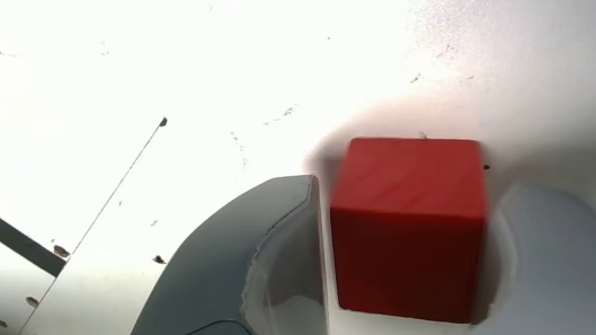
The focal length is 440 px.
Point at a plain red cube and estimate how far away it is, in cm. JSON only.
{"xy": [408, 211], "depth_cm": 10.9}
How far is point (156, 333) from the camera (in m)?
0.075
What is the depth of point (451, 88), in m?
0.128
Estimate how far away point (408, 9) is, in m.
0.118
